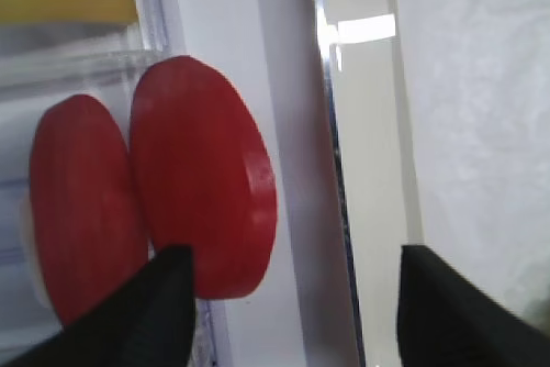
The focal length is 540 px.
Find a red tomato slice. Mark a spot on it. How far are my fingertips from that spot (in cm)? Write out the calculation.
Where the fingertips would meet: pixel (300, 283), depth ≈ 12.1 cm
Red tomato slice: pixel (200, 162), depth ≈ 16.4 cm
Ahead = object depth - fingertip depth = 16.4 - 12.1 = 4.3 cm
Right of the fingertips ≈ -3.0 cm
Down from the fingertips ≈ -2.7 cm
Distance = sqrt(ahead^2 + right^2 + down^2) = sqrt(4.3^2 + (-3.0)^2 + (-2.7)^2) = 5.9 cm
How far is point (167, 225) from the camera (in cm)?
17.6
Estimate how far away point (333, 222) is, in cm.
22.8
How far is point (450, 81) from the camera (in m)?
0.221
